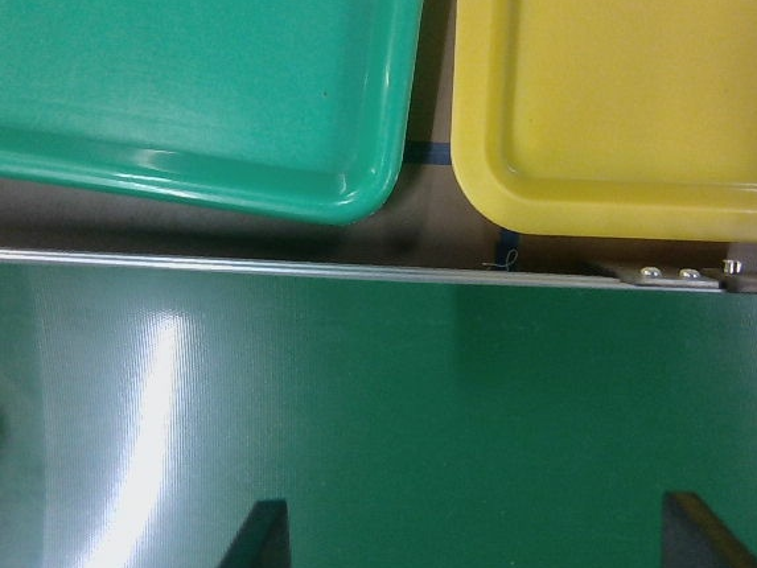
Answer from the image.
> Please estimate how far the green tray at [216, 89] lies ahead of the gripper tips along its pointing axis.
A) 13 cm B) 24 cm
A)
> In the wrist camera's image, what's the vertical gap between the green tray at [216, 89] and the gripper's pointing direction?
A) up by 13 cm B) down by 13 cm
A)
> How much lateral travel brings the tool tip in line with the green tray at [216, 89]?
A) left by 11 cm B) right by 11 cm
A)
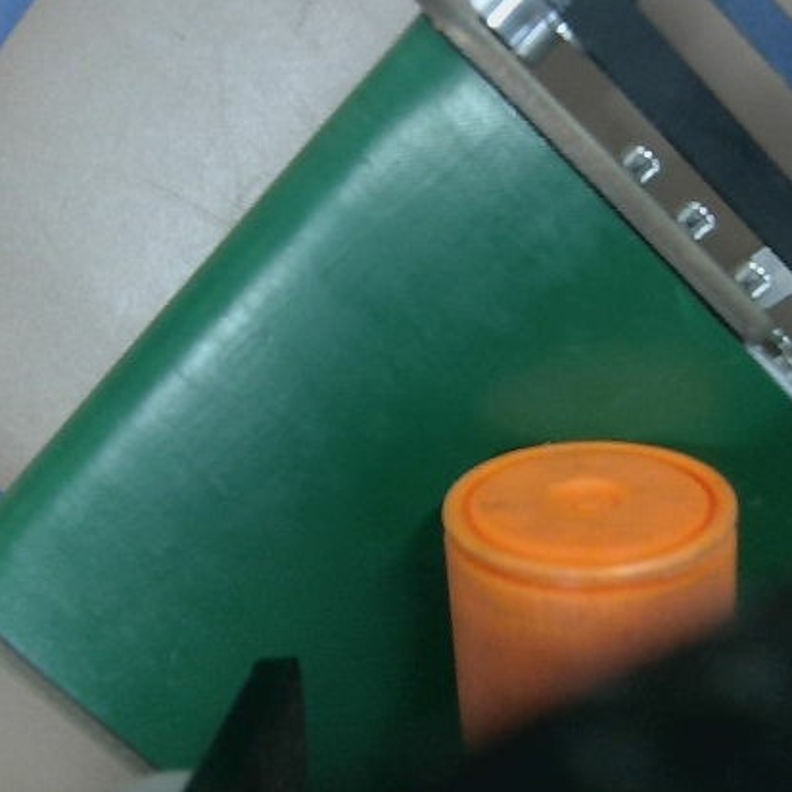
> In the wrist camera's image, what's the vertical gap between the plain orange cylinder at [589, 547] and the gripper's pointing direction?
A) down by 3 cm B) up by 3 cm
B)
